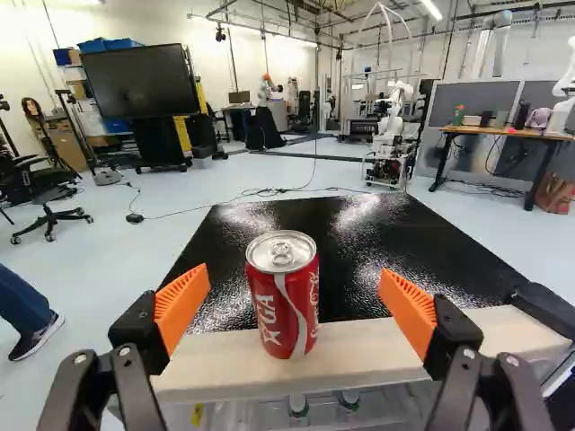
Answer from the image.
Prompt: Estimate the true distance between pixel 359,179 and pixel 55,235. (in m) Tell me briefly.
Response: The estimated distance from pixel 55,235 to pixel 359,179 is 3.55 metres.

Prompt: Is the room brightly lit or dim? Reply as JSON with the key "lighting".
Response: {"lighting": "bright"}

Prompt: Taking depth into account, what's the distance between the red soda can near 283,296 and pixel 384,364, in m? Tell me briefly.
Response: Going straight from the red soda can near 283,296 to pixel 384,364 covers 0.12 metres.

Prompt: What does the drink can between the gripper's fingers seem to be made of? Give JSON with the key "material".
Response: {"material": "metal"}

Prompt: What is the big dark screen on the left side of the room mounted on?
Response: A black stand

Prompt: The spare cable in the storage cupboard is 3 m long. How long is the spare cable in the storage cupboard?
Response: 3 m

